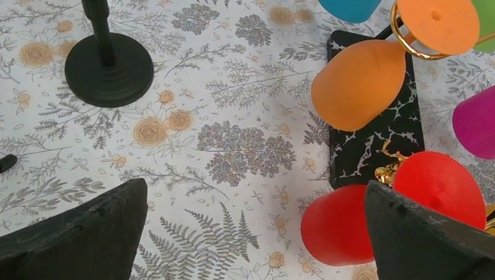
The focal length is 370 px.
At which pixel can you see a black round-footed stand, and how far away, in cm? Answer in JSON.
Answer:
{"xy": [108, 72], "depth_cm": 46.9}

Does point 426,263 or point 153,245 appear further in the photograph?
point 153,245

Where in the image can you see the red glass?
(338,225)

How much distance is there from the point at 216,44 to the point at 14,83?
26.8 centimetres

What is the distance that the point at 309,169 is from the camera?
1.594ft

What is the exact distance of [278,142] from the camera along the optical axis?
1.619ft

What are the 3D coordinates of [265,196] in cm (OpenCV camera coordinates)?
(2.3, 7.1, 46.0)

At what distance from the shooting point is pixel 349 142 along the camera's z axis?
1.619ft

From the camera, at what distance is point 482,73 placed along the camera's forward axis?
2.055 feet

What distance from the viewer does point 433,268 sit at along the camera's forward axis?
87mm

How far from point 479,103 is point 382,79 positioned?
0.543 ft

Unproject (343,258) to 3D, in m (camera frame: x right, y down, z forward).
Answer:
(0.090, 0.111, 0.339)

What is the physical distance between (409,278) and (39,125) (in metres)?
0.45

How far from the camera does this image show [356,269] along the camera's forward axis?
44.4cm

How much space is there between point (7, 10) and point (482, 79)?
0.75 m

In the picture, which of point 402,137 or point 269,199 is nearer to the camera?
point 269,199

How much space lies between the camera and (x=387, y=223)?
4.66 inches

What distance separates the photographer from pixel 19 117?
440mm

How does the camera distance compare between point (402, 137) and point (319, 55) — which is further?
point (319, 55)
